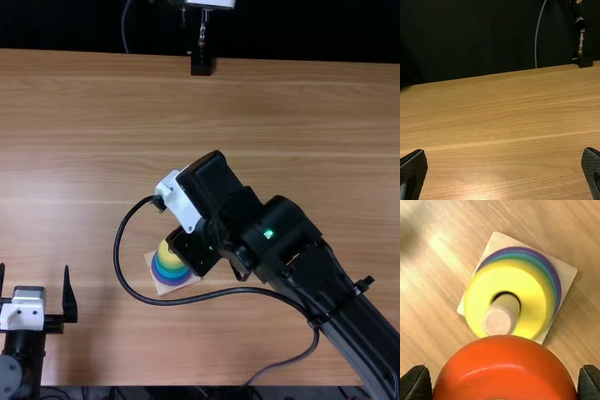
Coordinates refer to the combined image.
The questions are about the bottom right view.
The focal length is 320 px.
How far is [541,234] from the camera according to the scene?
30.3 cm

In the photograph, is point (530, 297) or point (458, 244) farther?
point (458, 244)

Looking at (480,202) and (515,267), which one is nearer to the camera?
(515,267)

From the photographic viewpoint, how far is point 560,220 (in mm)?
300

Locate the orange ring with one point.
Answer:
[505, 358]

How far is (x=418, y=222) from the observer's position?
31.3 cm

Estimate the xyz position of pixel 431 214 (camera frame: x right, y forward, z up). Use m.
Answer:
(-0.068, 0.311, 0.085)

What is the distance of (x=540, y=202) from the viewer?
300 mm

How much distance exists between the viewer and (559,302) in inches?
10.93

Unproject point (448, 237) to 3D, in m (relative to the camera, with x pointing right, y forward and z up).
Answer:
(-0.050, 0.312, 0.062)

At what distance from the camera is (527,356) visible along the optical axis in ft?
0.30

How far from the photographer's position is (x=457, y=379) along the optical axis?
9.2 cm

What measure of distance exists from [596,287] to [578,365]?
0.08 m

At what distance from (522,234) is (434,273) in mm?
94

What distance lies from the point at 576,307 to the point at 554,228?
79 millimetres

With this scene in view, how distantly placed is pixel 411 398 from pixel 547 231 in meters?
0.25

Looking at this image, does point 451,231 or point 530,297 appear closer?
point 530,297

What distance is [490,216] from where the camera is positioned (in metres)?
0.31
